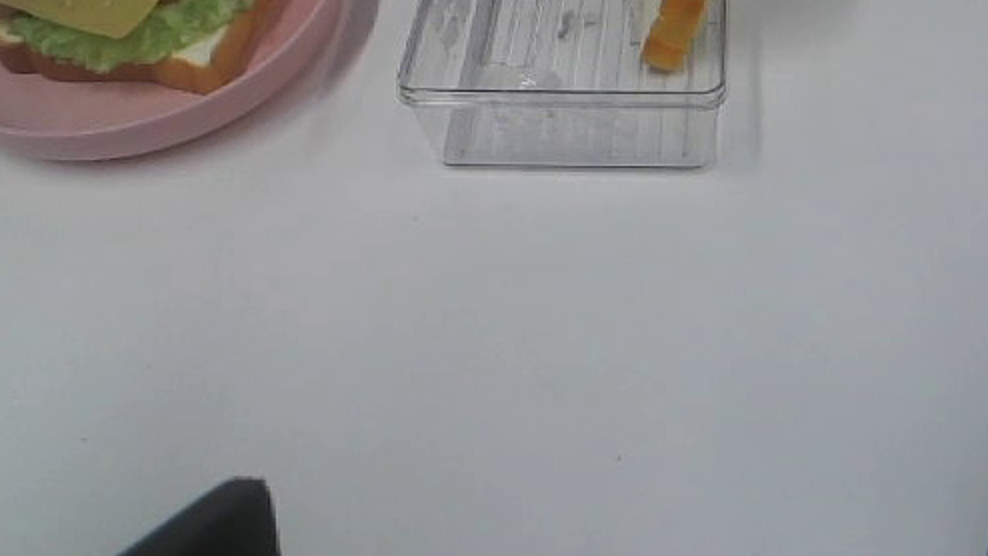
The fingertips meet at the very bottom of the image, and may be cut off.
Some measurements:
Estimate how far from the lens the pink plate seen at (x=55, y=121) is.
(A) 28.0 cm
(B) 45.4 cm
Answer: B
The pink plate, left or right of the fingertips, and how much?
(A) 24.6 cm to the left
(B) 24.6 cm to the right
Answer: A
